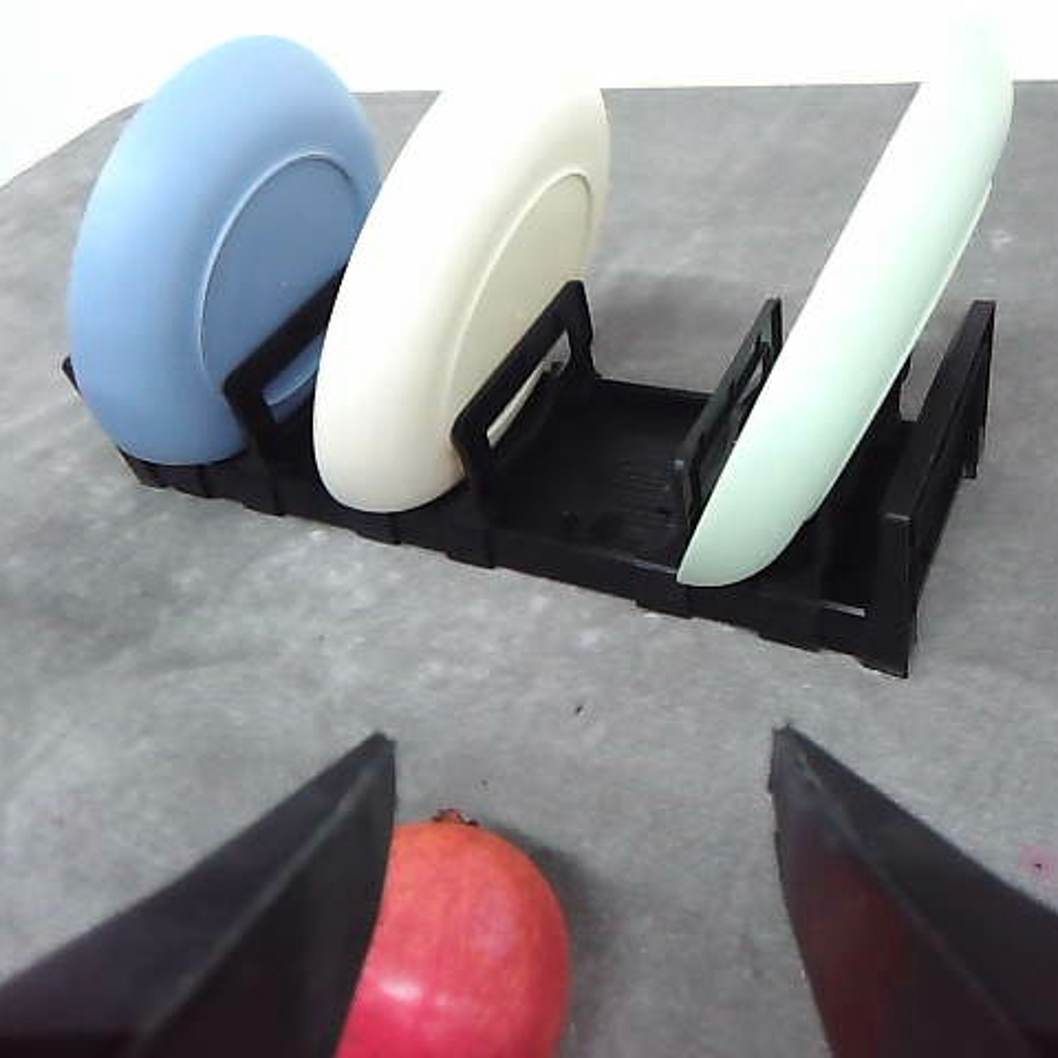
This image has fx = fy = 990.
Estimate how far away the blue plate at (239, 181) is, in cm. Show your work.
Physical size ≈ 17.9 cm
Edges: (105, 429), (313, 55)
Size in pixels = sqrt((313 - 105)^2 + (429 - 55)^2) = 428 px
Distance = focal length * physical size / size in pixels = 990 * 17.9 / 428 = 41.4 cm
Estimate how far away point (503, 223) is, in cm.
34.3
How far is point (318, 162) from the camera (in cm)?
43.3
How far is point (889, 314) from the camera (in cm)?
25.0
